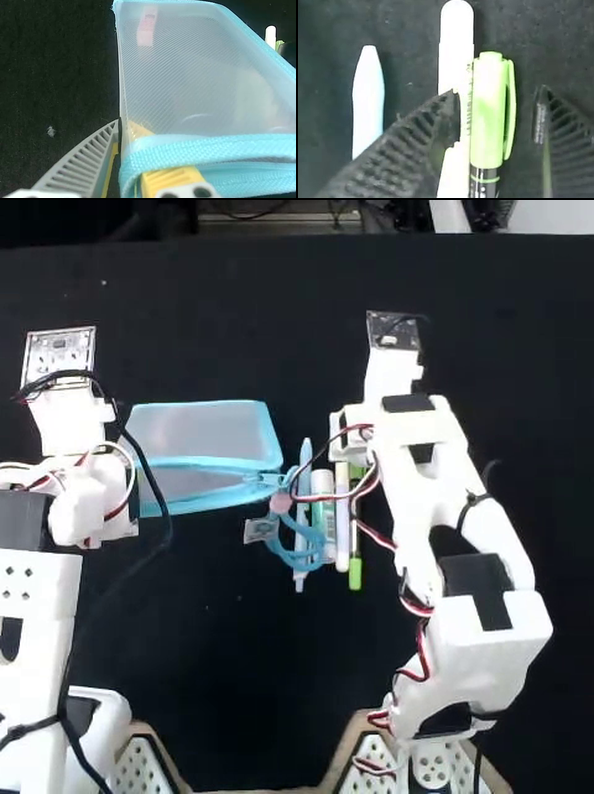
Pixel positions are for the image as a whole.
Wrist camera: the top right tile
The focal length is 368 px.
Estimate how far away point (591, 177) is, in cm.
9.2
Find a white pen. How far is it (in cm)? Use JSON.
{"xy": [455, 37], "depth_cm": 13.3}
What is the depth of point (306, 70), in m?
0.147
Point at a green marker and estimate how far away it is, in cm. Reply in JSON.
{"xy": [489, 107], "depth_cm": 13.3}
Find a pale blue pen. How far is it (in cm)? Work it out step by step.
Position in the image: (367, 99)
Endpoints: (353, 102), (383, 102)
Size in the image = 383 − 353 = 30 px
Actual size ≈ 1.1 cm
Depth = focal length × actual size ÷ size in the image = 368 × 1.1 ÷ 30 = 13.5 cm
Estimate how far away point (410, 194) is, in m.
0.087
